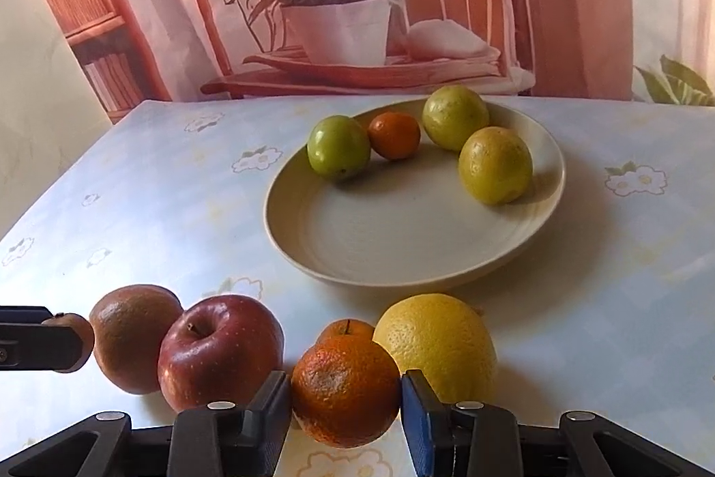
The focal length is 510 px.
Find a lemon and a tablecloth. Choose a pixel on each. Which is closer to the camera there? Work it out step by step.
Lemon: at (438, 344), depth ≈ 19.7 cm
Tablecloth: at (677, 224), depth ≈ 26.2 cm
Compare the depths: 19.7 < 26.2
Closer: lemon
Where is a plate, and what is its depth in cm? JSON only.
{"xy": [370, 245], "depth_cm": 31.7}
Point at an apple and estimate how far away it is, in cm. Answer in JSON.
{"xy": [220, 354], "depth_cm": 21.9}
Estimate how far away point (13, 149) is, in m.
0.944
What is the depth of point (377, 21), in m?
0.520
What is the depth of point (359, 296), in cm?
29.6
